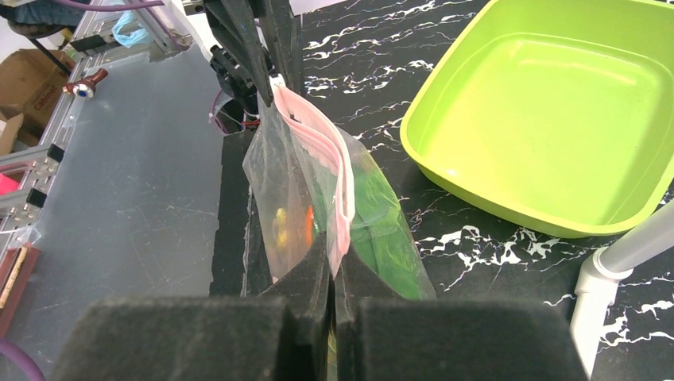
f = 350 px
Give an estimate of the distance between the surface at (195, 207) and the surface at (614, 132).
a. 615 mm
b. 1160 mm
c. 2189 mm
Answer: a.
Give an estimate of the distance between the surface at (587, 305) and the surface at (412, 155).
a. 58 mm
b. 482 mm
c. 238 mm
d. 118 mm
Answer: c.
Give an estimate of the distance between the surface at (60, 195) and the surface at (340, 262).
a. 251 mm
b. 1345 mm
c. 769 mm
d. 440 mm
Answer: c.
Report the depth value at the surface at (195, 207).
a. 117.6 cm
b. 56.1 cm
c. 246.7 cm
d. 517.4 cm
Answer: b.
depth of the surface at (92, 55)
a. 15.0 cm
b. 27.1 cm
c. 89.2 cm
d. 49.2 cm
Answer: c.
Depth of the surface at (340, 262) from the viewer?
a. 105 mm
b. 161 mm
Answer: a.
